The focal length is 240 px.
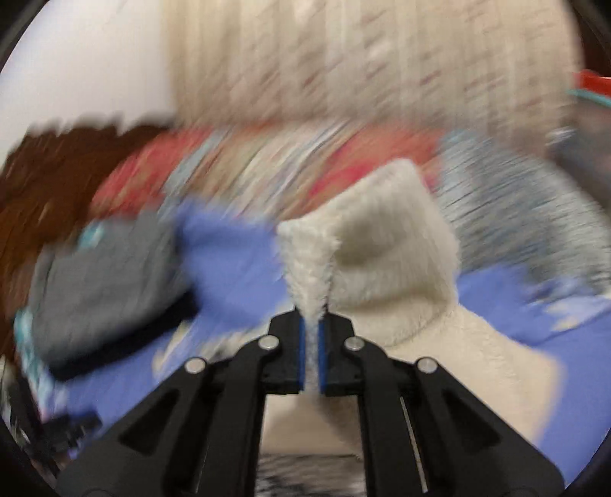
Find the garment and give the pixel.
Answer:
[382,244]

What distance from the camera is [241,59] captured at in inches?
32.99

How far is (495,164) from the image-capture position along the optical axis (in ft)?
1.285

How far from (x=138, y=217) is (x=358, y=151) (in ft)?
1.715

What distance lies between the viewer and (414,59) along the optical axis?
0.658 meters

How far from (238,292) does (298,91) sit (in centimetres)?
88.4

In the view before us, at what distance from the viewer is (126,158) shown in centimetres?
82.4

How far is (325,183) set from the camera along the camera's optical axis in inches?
18.03

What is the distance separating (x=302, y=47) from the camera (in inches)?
29.10

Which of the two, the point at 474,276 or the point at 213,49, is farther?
the point at 213,49

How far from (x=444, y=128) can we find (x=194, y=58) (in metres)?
1.281

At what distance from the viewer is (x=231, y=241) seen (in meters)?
0.459

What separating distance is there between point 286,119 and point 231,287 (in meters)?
0.858

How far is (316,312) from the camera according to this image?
0.101 meters

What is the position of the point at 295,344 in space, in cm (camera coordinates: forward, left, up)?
(8.1, 0.5, -3.8)

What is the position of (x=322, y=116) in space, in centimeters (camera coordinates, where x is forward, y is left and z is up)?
(92.9, -6.0, 55.0)

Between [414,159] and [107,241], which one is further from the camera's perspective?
[414,159]

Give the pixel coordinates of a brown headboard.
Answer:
[50, 190]
